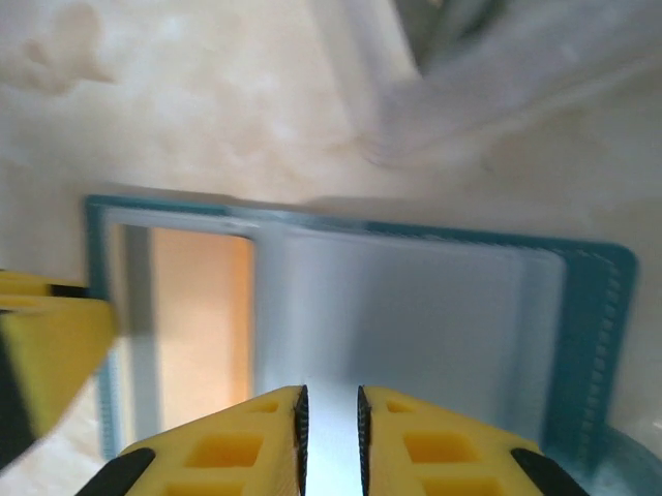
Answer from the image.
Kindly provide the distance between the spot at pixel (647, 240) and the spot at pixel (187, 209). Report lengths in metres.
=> The distance is about 0.120 metres.
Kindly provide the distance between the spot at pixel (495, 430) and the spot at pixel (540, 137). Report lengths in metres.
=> The distance is about 0.061 metres.
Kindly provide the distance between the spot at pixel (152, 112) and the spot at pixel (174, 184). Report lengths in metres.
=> The distance is about 0.024 metres.
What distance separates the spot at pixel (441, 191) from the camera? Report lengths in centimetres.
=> 9.8 centimetres, roughly.
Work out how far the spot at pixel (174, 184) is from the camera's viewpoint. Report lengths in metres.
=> Looks like 0.129 metres.
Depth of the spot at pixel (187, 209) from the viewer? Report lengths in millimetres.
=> Somewhere near 129 millimetres.
